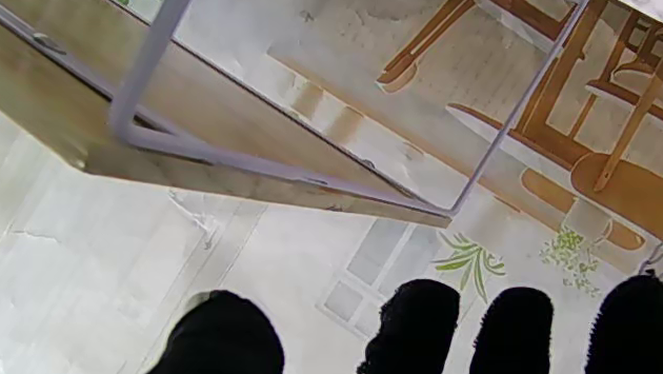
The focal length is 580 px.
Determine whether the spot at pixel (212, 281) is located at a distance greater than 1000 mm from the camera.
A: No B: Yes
A: No

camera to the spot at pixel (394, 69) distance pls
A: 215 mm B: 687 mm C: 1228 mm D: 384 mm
B: 687 mm

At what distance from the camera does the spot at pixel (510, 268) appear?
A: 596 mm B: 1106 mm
A: 596 mm

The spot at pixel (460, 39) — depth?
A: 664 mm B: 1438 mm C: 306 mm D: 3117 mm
A: 664 mm

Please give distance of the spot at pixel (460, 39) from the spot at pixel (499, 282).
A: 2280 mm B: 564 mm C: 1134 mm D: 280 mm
D: 280 mm

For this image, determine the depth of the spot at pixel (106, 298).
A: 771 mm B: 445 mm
A: 771 mm

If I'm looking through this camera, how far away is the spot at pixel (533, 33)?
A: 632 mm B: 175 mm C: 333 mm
A: 632 mm

